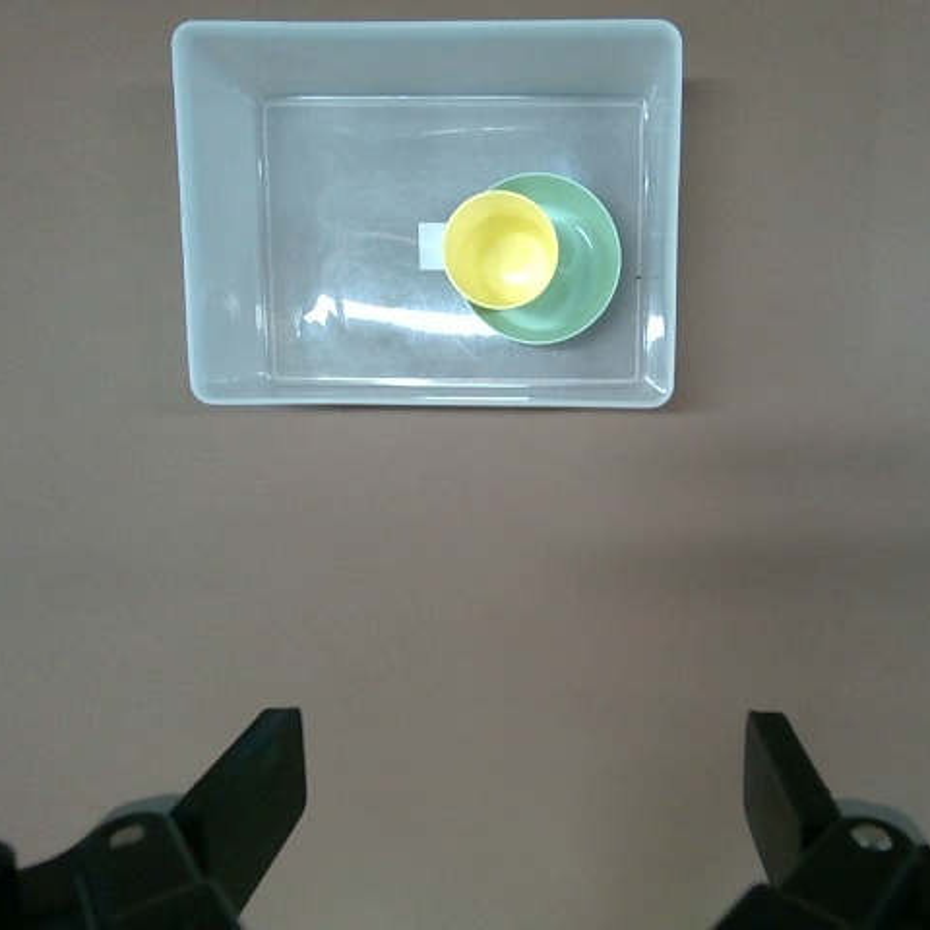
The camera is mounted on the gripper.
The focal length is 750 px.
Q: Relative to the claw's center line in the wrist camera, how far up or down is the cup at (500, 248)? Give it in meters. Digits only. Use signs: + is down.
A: -0.19
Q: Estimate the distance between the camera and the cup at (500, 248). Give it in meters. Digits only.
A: 0.52
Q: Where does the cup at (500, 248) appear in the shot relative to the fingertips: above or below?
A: above
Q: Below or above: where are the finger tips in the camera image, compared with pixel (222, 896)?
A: above
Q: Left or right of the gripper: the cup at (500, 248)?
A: left
